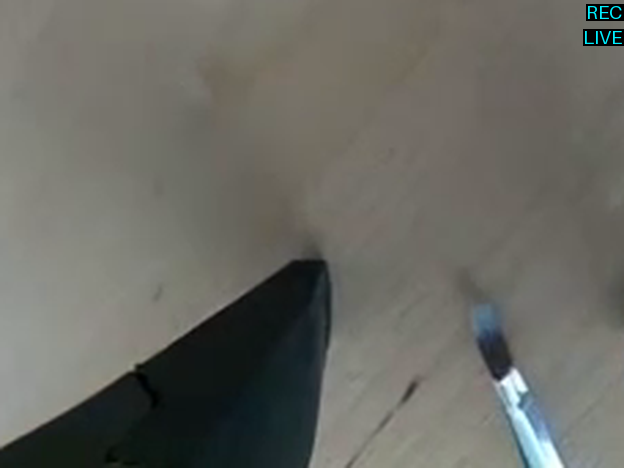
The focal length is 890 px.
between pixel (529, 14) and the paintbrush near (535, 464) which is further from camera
The paintbrush near (535, 464)
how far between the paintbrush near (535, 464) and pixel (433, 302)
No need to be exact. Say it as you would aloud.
One inch
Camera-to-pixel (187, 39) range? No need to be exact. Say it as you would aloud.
Three inches
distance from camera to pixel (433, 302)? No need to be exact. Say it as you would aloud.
Four inches
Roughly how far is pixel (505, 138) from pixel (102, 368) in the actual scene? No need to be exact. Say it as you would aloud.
Two inches
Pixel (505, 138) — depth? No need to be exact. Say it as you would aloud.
Three inches
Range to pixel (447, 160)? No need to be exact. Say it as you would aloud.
Four inches
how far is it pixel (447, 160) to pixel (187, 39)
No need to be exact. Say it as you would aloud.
One inch
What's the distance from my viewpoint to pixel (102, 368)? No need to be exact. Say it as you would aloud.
Four inches
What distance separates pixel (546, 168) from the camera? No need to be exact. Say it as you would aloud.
Four inches
